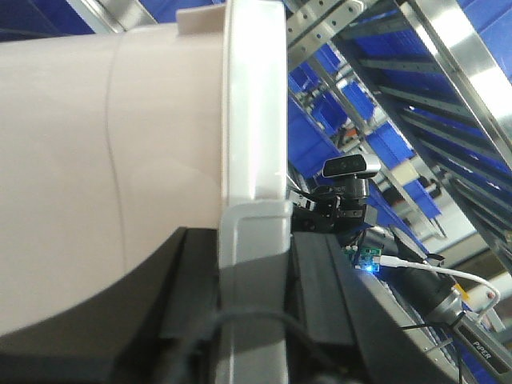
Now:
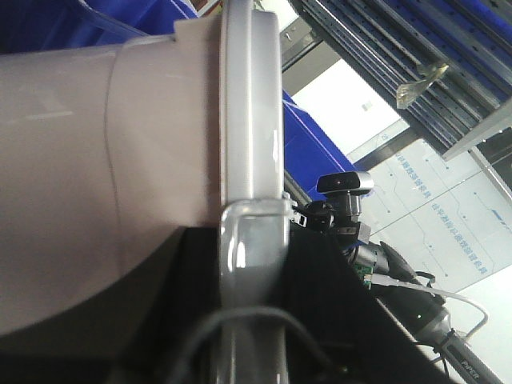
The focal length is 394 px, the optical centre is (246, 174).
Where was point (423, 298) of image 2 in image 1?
[433, 278]
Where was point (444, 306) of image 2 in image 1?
[454, 286]
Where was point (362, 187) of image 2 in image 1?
[368, 170]
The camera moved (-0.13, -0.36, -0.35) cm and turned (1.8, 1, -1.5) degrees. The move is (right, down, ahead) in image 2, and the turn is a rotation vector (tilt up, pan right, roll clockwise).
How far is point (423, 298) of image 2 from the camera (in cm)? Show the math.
Same point in image 1: (433, 278)
Lens distortion: small
Without the rotation = (433, 278) rotated by (-1.8, -1, 1.5) degrees = (423, 295)
Parallax in y = 295 − 298 = -3 px, too small to triangulate
Estimated depth ≈ 52.0 cm
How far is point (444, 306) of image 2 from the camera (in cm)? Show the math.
Same point in image 1: (454, 286)
Lens distortion: small
Without the rotation = (454, 286) rotated by (-1.8, -1, 1.5) degrees = (444, 304)
Parallax in y = 304 − 306 = -2 px, too small to triangulate
Estimated depth ≈ 53.0 cm
